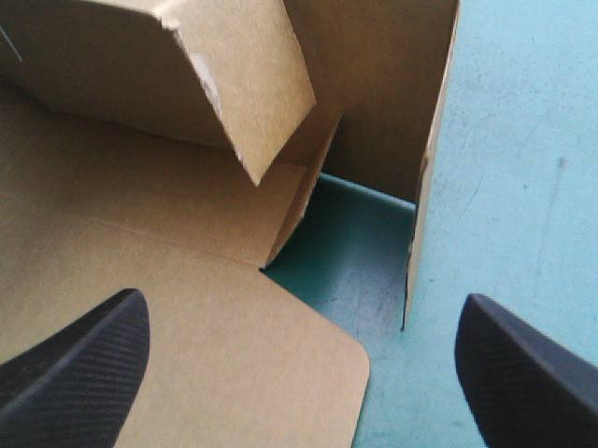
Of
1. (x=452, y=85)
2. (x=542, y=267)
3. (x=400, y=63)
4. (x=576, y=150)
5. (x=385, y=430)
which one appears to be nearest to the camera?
(x=400, y=63)

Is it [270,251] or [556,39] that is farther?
[556,39]

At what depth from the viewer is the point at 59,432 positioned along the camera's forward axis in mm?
80

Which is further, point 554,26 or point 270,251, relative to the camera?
point 554,26

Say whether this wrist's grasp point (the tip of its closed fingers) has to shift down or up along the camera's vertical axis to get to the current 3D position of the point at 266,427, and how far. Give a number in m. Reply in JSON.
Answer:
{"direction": "down", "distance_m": 0.107}

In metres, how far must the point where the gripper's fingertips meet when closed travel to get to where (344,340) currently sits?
0.198

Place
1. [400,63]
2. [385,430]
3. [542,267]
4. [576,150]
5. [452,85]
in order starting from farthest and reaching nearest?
1. [452,85]
2. [576,150]
3. [542,267]
4. [385,430]
5. [400,63]

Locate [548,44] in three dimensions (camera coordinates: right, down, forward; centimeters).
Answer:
(23.1, -14.5, 42.8)

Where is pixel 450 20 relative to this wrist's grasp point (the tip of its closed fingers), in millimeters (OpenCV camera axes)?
(64, -110, 77)

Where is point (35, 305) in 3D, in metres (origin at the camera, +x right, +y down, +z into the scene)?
(-0.195, 0.077, 0.346)

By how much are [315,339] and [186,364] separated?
0.289 feet

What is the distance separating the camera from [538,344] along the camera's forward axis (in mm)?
93

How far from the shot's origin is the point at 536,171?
35.9 cm

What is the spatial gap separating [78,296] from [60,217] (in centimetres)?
7.8

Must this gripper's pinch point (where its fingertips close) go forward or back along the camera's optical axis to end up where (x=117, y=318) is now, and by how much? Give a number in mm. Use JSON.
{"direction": "back", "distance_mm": 21}

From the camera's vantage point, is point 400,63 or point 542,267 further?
point 542,267

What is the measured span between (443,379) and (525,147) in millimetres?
197

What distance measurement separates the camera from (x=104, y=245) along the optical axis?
36.7 cm

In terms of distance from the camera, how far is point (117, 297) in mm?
112

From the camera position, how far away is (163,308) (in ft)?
1.096

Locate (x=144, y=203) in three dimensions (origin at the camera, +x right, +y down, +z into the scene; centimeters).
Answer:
(-12.8, 0.1, 38.5)

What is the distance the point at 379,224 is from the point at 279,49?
0.166m

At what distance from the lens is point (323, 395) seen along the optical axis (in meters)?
0.292

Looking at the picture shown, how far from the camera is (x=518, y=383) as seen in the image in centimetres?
9.2

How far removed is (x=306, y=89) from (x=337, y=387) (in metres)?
0.186

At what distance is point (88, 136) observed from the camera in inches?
16.96
